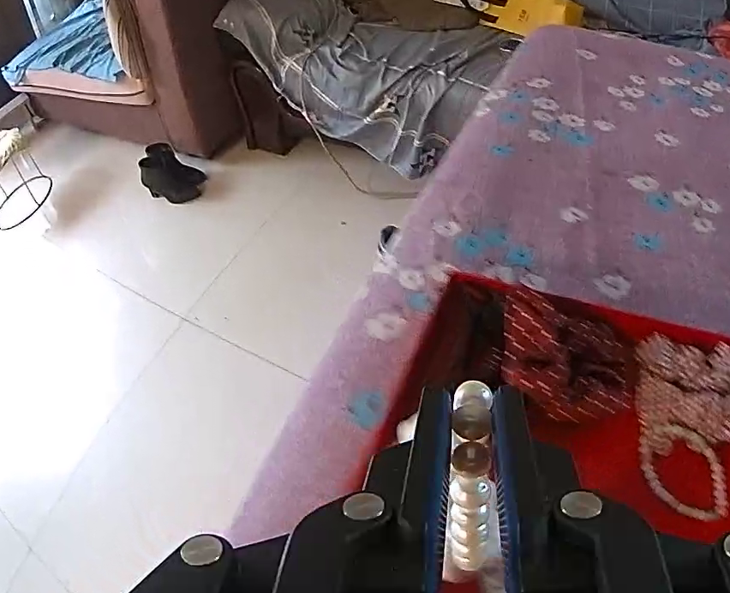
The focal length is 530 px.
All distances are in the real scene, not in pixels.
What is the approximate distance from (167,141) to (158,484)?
4.197 ft

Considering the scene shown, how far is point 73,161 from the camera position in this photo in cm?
213.5

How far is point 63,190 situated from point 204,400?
1.356 meters

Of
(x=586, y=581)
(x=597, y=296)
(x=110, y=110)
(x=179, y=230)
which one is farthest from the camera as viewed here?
(x=110, y=110)

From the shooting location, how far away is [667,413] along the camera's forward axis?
0.270 metres

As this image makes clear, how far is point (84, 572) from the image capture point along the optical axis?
3.376 ft

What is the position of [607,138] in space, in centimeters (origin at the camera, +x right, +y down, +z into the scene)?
(23.8, -15.9, 47.0)

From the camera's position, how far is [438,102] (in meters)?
1.279

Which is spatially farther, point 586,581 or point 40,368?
point 40,368

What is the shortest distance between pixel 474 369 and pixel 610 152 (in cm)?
29.3

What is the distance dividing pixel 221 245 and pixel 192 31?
69.7 cm

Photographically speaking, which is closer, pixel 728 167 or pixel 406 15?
pixel 728 167

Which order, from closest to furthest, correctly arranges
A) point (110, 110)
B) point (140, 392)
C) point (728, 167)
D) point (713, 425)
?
point (713, 425), point (728, 167), point (140, 392), point (110, 110)

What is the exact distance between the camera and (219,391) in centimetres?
128.6

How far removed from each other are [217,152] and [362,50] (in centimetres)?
74.3

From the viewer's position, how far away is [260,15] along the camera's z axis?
143.8 cm

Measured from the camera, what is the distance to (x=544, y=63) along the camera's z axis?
0.565m

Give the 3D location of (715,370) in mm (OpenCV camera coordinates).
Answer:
(210, 49, 268)

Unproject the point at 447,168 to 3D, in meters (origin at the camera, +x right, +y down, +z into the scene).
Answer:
(0.073, -0.116, 0.464)

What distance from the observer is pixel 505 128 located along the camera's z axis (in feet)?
1.596

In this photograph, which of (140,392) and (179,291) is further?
(179,291)

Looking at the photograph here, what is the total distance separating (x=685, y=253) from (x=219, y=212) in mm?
1540

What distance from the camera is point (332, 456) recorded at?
312mm
